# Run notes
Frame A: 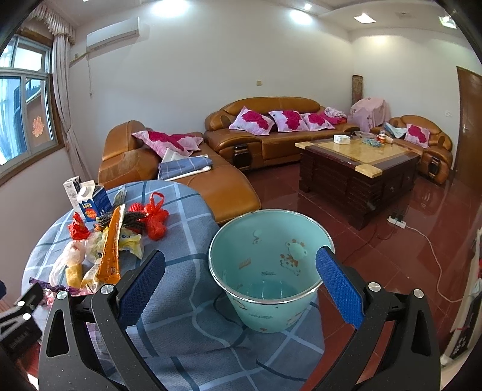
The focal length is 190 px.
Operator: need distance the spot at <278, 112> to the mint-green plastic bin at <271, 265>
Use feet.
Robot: around 8.0ft
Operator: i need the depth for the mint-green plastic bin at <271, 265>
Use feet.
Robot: around 1.5ft
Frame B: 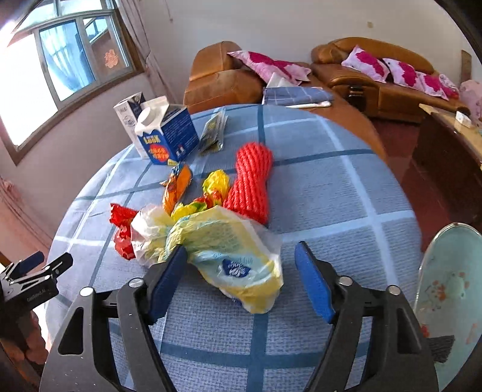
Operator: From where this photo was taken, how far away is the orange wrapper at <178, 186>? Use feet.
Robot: around 0.7ft
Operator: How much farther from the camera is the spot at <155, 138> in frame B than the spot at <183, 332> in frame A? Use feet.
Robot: 0.2ft
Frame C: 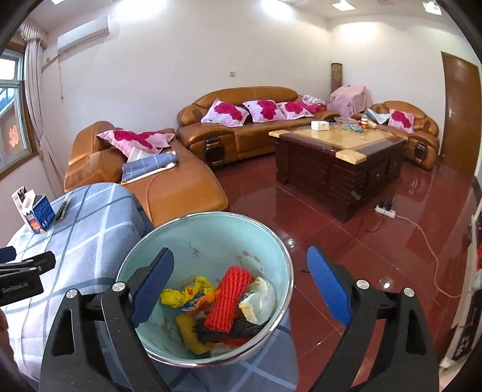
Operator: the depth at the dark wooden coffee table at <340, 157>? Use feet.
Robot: around 3.0ft
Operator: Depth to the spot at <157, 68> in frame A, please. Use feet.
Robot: around 6.5ft
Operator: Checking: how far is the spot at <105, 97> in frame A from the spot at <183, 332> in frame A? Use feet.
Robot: around 9.6ft
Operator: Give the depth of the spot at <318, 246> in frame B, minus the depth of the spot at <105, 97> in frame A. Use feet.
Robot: -5.6ft
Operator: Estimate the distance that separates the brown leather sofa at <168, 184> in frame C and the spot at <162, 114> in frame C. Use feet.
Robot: around 6.2ft
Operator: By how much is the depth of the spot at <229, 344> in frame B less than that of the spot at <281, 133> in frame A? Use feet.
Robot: 6.9ft
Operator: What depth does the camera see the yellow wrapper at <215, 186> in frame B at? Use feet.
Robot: around 0.6ft
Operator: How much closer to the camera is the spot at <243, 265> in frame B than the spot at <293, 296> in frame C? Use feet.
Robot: 2.0ft
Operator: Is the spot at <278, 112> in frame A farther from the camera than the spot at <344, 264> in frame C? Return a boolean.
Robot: true
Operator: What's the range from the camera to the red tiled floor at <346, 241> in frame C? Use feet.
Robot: around 3.1ft
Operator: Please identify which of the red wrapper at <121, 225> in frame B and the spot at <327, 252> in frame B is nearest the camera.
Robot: the spot at <327, 252> in frame B
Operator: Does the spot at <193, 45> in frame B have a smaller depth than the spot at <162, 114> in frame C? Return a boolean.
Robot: true
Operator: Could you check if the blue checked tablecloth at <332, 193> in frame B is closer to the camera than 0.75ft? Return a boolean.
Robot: true
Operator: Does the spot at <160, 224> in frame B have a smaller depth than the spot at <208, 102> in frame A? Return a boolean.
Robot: true
